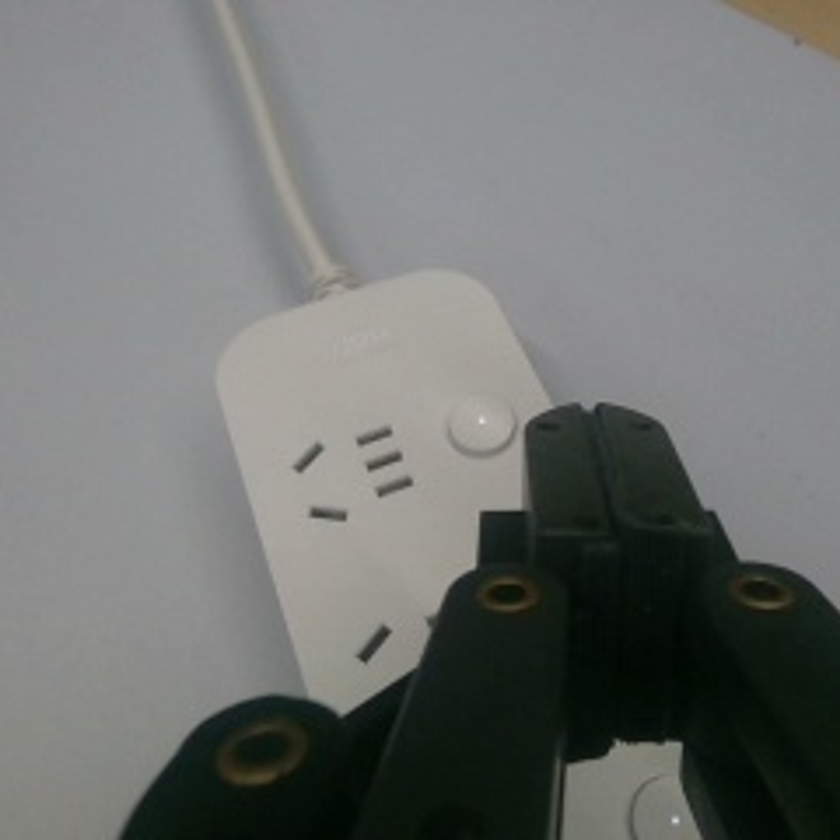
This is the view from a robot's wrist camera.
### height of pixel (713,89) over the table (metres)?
Roughly 0.000 metres

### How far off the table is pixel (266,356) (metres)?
Roughly 0.032 metres

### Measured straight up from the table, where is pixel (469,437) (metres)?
Roughly 0.033 metres

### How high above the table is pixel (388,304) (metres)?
Roughly 0.032 metres

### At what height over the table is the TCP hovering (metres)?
Roughly 0.075 metres

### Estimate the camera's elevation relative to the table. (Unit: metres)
Roughly 0.175 metres

